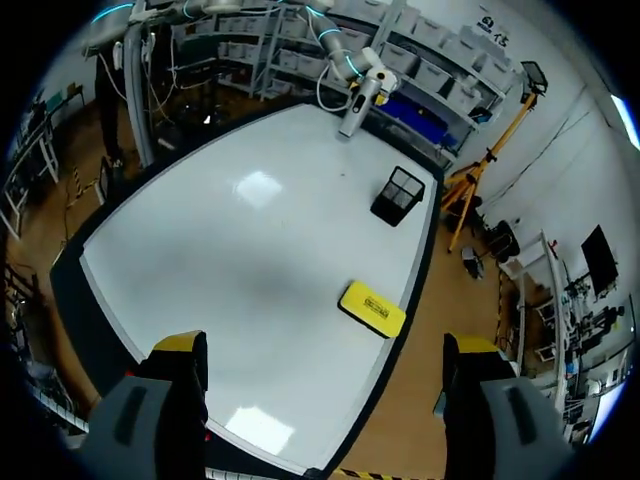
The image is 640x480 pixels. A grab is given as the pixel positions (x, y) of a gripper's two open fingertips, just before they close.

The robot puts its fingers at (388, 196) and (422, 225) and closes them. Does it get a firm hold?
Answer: No

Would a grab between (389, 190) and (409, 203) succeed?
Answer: No

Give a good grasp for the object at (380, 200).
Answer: [[386, 178], [418, 204]]

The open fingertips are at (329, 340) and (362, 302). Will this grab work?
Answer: No

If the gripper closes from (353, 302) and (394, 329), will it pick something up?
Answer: No

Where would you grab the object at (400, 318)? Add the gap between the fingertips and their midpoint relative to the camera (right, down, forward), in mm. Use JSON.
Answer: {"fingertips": [[369, 343], [388, 298]], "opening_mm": 89, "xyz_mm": [90, 123, 325]}

